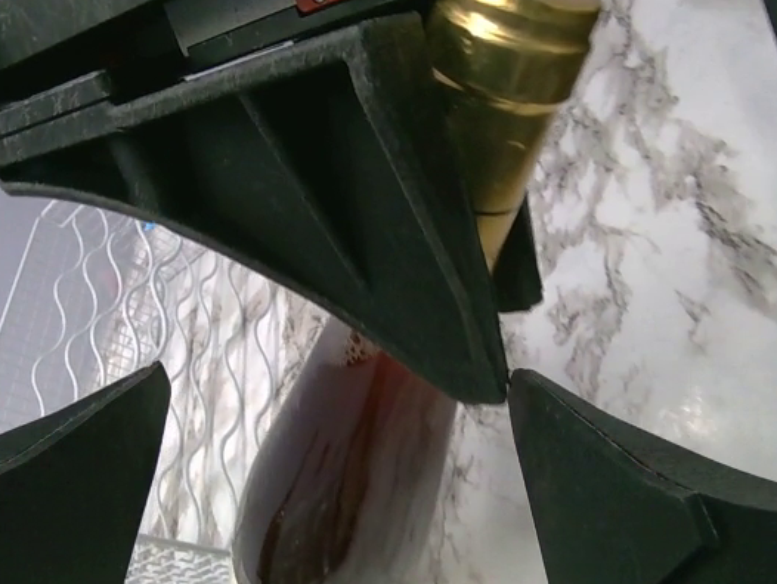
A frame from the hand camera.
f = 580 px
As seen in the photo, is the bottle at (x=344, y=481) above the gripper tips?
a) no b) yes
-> a) no
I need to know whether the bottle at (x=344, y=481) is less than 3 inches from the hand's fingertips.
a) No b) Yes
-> b) Yes
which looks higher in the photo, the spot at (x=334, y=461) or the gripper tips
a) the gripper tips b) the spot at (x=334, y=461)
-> a) the gripper tips
